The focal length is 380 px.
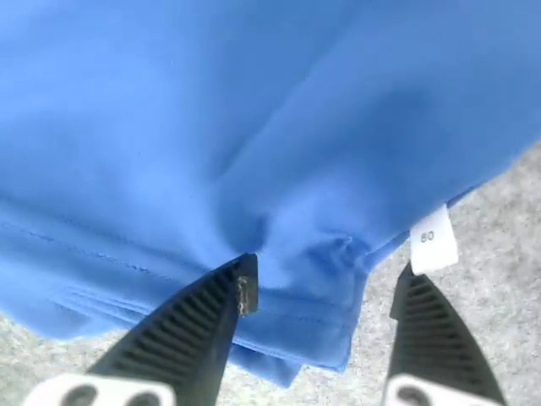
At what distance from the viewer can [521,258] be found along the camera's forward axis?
151 millimetres

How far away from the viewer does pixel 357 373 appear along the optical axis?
7.15 inches

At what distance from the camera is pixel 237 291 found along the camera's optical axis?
0.12 metres

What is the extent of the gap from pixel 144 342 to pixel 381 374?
0.436ft

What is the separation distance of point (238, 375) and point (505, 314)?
12.4cm

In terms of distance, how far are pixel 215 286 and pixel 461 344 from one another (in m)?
0.07

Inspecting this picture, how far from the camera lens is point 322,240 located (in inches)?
5.29

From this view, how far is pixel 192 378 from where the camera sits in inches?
3.26

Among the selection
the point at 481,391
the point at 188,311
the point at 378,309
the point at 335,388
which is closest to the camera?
the point at 481,391

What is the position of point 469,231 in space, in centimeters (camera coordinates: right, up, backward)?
(7.3, -1.1, -14.7)

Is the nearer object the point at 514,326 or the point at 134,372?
the point at 134,372

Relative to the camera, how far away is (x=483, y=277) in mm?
156

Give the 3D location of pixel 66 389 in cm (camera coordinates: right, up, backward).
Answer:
(-3.9, -3.4, -7.0)

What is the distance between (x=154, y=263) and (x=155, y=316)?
0.05m

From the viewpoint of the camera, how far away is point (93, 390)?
72 mm

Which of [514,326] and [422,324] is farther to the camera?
[514,326]

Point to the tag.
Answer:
(427, 242)

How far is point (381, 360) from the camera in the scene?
0.18 meters
